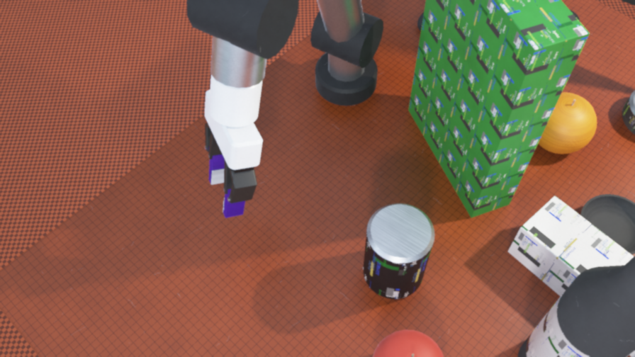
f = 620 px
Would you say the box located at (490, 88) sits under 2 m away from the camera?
yes
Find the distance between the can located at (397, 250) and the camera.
0.666 m
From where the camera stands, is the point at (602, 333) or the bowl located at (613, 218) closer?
the point at (602, 333)
